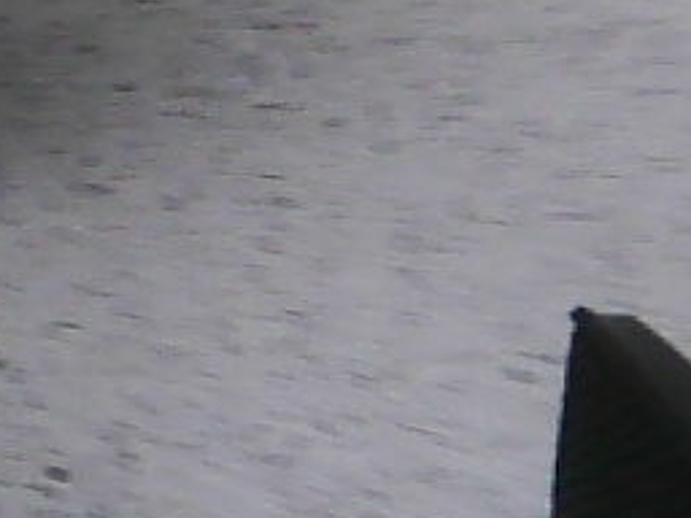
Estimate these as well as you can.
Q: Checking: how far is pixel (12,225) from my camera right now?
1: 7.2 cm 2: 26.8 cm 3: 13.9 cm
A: 2
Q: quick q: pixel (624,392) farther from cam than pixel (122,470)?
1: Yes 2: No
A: 2
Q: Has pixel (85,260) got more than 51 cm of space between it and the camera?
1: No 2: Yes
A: 1
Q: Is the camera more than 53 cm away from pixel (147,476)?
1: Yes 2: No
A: 2
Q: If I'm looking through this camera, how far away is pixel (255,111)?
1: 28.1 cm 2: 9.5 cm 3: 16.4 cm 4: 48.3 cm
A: 1
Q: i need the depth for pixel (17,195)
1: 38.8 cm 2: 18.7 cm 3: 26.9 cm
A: 3
